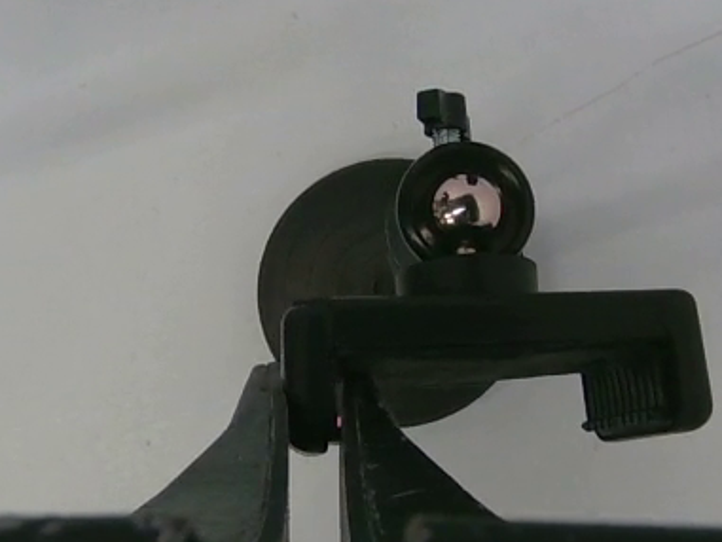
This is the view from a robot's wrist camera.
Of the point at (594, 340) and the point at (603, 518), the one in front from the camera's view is the point at (594, 340).
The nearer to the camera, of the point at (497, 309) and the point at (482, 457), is the point at (497, 309).
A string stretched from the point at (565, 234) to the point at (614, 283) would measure 1 in.
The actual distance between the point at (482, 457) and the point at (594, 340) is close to 8 in.
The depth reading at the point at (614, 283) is 13 in.
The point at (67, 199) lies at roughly 13 in from the camera.
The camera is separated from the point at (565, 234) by 13 in.
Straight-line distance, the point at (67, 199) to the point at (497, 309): 10 in.
